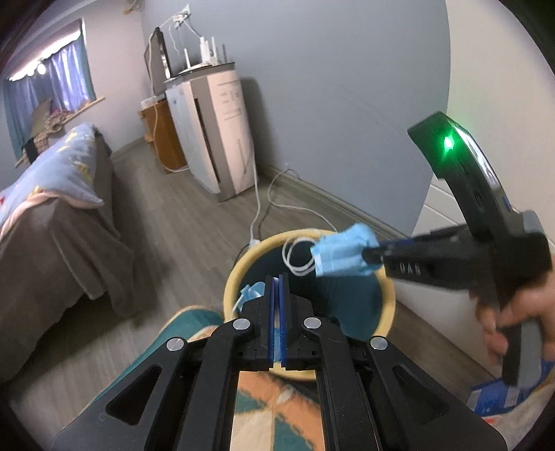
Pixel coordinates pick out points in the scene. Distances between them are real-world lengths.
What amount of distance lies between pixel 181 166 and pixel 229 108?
775mm

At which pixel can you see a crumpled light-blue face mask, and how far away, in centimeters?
[342,257], 21.6 centimeters

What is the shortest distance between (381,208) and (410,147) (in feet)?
0.763

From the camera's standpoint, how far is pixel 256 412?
0.653 ft

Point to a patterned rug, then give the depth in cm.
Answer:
[271,399], 21.2 cm

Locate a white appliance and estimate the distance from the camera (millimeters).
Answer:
[222, 132], 781 millimeters

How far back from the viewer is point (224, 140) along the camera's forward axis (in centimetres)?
80.9

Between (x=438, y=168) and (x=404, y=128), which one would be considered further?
(x=404, y=128)

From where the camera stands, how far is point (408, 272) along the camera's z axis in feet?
0.364

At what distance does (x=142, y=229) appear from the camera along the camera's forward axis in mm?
897

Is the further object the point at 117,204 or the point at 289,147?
the point at 117,204

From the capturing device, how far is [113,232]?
680 millimetres

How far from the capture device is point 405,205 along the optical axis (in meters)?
0.537

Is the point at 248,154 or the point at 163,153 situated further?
the point at 163,153

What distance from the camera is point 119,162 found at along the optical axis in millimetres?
1865

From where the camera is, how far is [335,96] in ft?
1.689

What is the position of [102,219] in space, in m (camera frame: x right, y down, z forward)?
(-0.673, -0.037, 0.618)

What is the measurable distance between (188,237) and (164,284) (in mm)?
229

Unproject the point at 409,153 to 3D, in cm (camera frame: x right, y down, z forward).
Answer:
(33.5, -19.1, 44.3)

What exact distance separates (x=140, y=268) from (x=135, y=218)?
1.326ft
